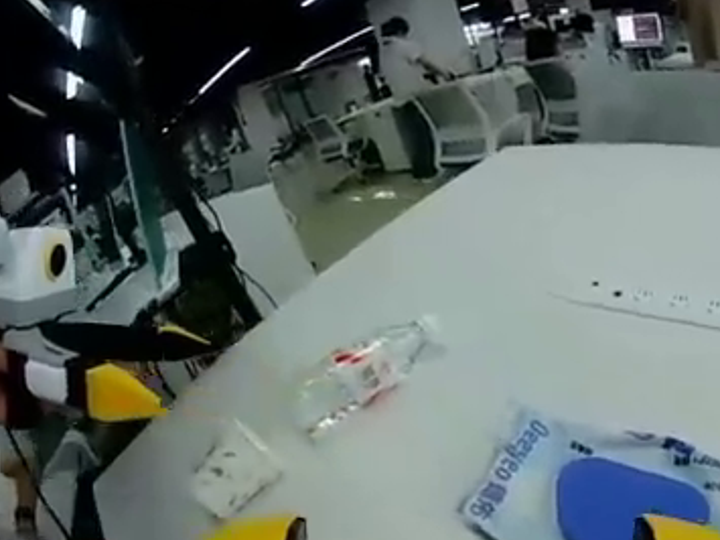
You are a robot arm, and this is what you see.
By how much does the camera's distance to the bottle at x=364, y=374 exceed its distance to the surface at x=656, y=372? Roughly is fine. Write numbers in words. Answer: Eleven centimetres.
How far does the camera sit from the surface at x=282, y=161? Roughly is fine. Write numbers in words. Answer: Five hundred thirty-six centimetres.
The surface at x=337, y=80 and the surface at x=278, y=419: which one is nearer to the camera? Answer: The surface at x=278, y=419.
camera to the surface at x=676, y=431 distance pls
Roughly is fine. Write numbers in words. Answer: Twenty-three centimetres.
How much distance separates the camera from the surface at x=560, y=3? Roughly is fine. Write numbers in words. Answer: Two hundred eighty-one centimetres.
